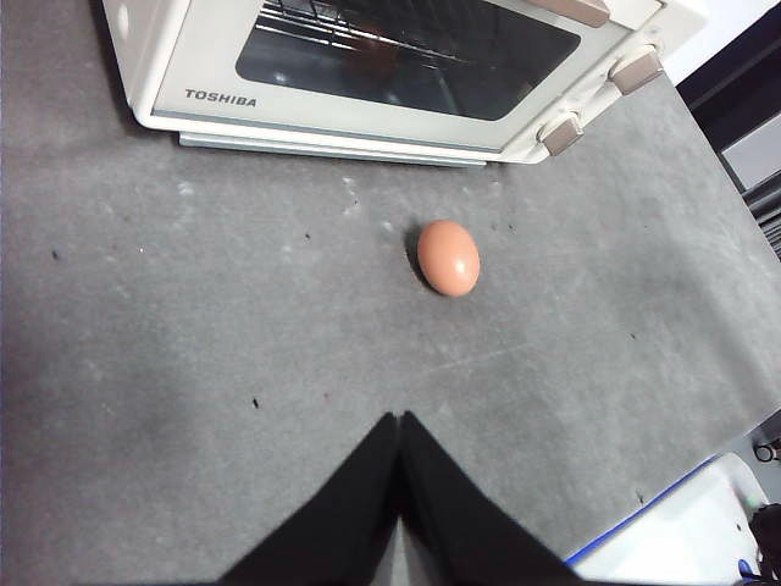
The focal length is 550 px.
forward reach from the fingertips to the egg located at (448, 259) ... 28.0 cm
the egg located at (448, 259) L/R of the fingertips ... Right
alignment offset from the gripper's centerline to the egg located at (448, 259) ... 3.4 cm right, 4.6 cm down
